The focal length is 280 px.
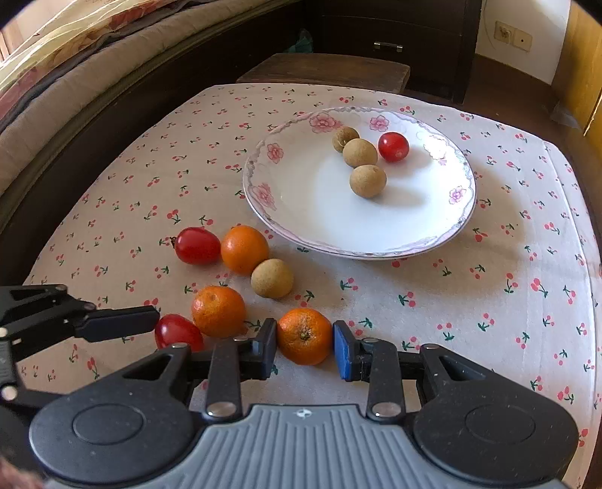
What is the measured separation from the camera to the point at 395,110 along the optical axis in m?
0.297

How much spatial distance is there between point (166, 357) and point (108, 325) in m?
0.083

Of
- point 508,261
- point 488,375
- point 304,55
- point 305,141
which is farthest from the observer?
point 304,55

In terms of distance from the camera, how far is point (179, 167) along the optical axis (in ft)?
0.890

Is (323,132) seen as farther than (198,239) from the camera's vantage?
Yes

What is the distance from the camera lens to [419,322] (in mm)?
165

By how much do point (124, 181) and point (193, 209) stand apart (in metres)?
0.125

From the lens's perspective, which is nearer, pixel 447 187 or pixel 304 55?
pixel 447 187

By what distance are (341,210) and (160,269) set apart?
152 millimetres

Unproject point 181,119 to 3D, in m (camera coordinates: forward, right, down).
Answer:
(0.340, -0.176, -0.206)

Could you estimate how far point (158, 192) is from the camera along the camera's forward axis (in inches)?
10.02

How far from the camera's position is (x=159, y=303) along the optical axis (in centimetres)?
19.1

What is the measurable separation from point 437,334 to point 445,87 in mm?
901

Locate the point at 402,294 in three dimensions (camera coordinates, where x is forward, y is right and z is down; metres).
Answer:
(0.176, 0.065, 0.022)

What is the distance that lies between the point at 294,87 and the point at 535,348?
16.57 inches

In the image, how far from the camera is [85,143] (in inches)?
10.90

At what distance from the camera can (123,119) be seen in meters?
0.322

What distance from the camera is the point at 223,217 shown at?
0.229 metres

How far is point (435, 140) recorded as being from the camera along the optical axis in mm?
217

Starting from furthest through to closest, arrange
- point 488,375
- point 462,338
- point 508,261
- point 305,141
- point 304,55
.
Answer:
point 304,55, point 305,141, point 508,261, point 462,338, point 488,375

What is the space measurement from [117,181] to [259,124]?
188 millimetres

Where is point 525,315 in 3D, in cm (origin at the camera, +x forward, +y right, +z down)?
(15.2, 15.9, 3.8)
